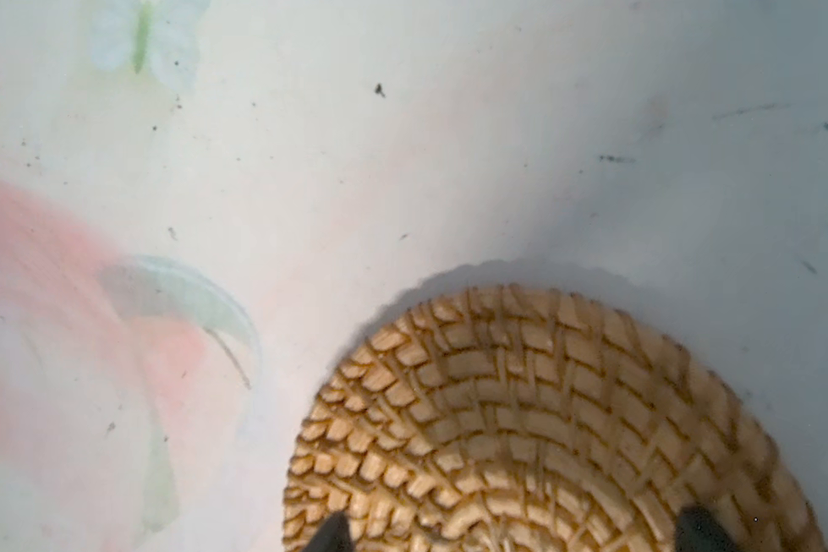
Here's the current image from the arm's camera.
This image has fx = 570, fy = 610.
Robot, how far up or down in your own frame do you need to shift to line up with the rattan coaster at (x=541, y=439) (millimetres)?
up: 7
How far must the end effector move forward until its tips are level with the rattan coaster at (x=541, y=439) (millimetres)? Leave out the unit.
13
